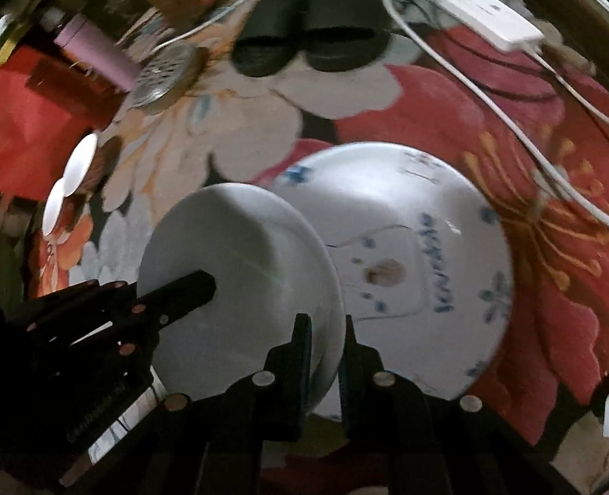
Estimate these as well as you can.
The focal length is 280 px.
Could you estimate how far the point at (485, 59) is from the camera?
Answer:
221mm
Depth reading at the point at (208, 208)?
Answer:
128mm
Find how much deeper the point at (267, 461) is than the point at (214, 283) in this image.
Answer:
62mm
